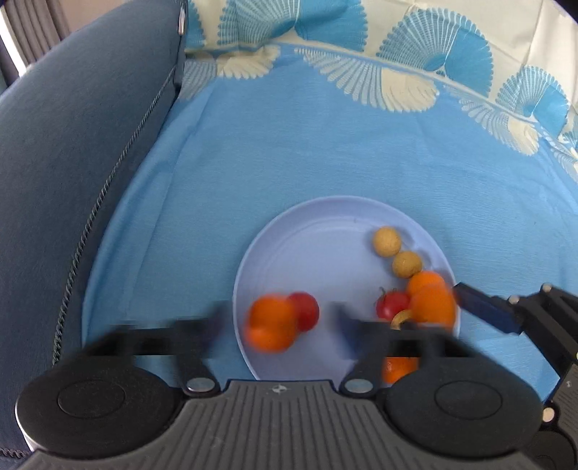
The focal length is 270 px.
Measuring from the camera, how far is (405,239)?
0.231 m

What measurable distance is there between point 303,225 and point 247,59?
0.319 metres

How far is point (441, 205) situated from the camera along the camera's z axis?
0.267 meters

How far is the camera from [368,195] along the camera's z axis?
268 millimetres

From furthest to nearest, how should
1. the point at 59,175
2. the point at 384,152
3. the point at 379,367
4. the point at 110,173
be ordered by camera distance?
the point at 384,152
the point at 110,173
the point at 59,175
the point at 379,367

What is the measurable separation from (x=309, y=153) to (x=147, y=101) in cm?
21.6

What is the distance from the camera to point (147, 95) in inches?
10.78

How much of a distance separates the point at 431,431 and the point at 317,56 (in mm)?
466

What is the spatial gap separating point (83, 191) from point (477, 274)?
398mm

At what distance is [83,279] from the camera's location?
0.194 meters

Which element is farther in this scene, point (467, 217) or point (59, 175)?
point (467, 217)

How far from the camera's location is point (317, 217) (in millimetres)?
234

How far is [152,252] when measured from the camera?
9.01 inches

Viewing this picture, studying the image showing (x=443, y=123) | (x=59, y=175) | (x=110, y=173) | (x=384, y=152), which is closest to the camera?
(x=59, y=175)

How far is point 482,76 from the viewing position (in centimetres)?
35.0

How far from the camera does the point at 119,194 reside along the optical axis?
240mm

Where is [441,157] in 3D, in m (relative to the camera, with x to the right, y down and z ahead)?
(0.212, -0.113, 0.299)

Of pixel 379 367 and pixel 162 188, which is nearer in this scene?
pixel 379 367

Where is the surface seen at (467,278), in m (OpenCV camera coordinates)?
(0.192, 0.037, 0.229)

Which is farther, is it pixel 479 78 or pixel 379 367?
pixel 479 78

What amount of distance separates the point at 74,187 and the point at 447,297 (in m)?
0.324

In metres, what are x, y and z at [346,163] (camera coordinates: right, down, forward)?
(0.072, -0.087, 0.284)

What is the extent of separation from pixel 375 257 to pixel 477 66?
483 millimetres
